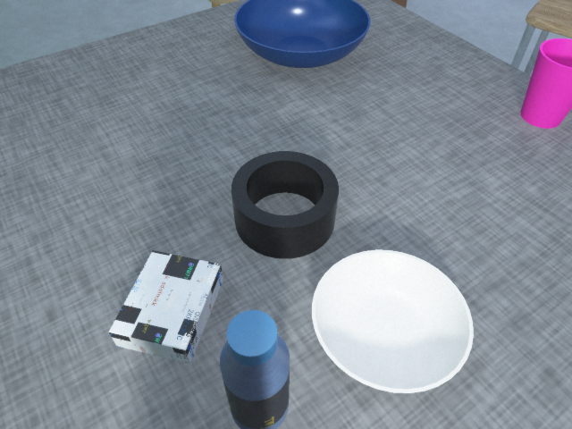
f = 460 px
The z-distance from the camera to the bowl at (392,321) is 41 cm.
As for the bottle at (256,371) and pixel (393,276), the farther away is pixel (393,276).
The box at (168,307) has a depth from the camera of 39 cm.
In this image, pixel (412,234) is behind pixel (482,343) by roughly 8 cm.
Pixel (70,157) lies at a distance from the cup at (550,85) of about 58 cm.
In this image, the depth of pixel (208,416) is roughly 36 cm.
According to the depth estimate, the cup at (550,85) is 55 cm from the camera.
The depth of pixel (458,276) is 45 cm.
